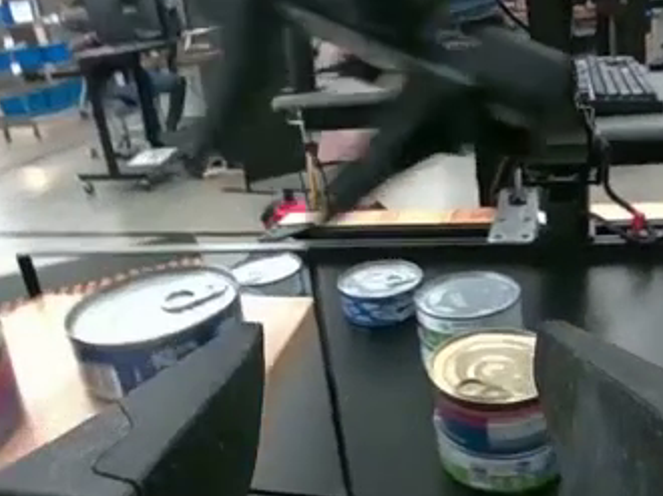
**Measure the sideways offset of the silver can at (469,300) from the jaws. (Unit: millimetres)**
right by 90 millimetres

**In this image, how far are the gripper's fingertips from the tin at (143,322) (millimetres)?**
about 219 millimetres

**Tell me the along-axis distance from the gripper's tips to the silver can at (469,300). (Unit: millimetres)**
about 381 millimetres

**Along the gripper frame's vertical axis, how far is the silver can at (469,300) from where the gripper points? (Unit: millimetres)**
down by 174 millimetres

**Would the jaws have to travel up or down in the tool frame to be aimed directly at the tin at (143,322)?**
down

